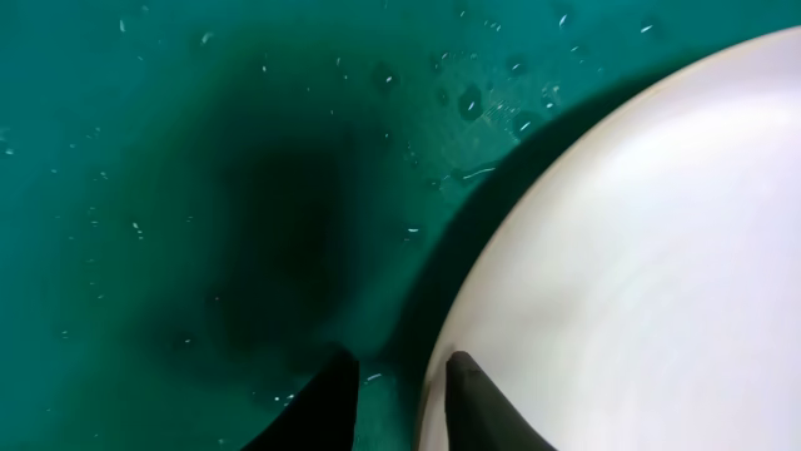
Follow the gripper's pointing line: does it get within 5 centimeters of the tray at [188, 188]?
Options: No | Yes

No

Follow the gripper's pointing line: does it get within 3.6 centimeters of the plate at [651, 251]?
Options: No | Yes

No

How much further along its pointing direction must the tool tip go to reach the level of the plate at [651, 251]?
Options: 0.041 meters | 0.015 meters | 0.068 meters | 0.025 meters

0.025 meters

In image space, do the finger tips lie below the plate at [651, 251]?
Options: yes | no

yes

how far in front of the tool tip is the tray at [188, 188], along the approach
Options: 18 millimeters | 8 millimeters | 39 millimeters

18 millimeters

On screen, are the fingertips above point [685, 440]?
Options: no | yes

yes

